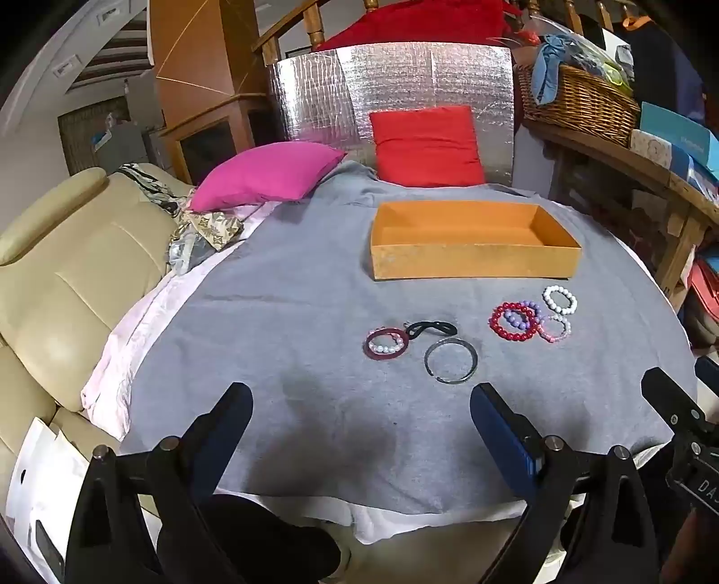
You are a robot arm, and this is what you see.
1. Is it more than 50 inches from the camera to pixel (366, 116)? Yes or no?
no
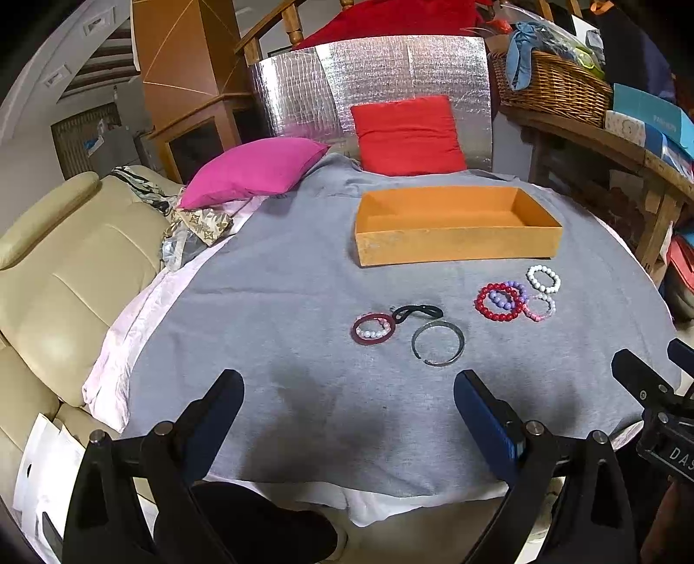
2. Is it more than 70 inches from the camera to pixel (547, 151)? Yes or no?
no
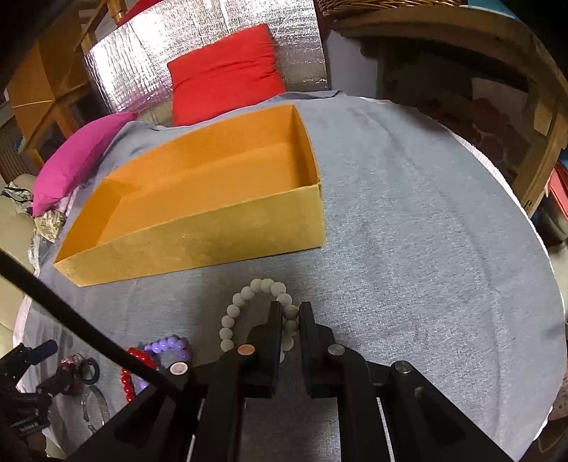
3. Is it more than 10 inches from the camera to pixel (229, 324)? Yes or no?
no
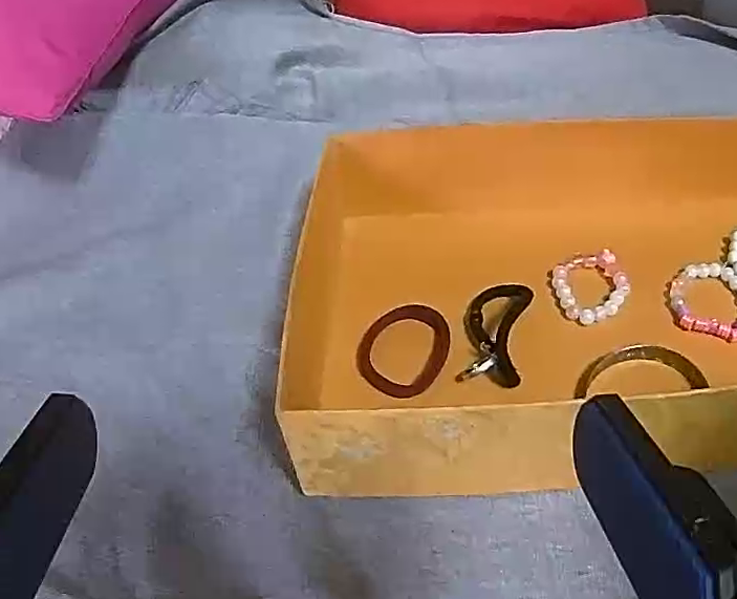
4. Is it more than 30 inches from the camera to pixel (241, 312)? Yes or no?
no
